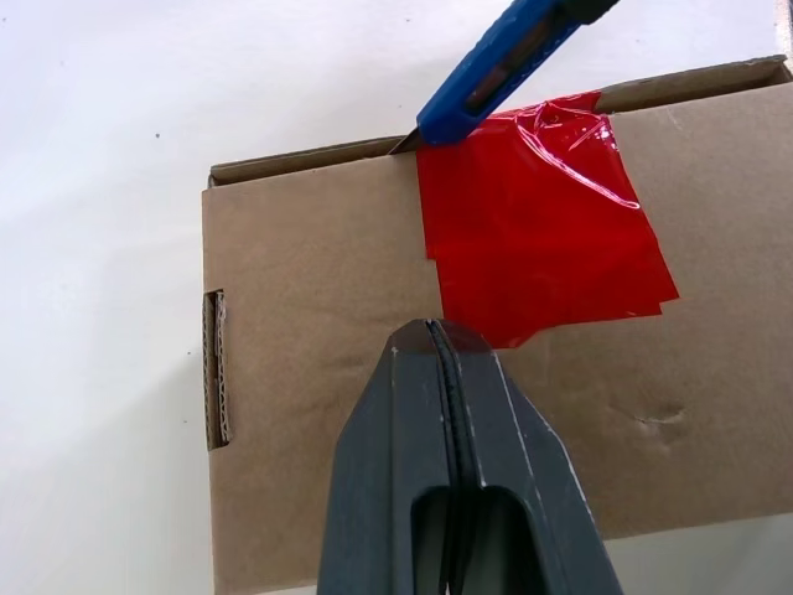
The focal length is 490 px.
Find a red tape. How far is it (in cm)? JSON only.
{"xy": [540, 216], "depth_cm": 11.0}
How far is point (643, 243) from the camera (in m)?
0.11
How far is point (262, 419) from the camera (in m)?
0.10
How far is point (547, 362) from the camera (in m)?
0.10
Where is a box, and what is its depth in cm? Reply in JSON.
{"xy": [310, 273], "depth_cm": 11.1}
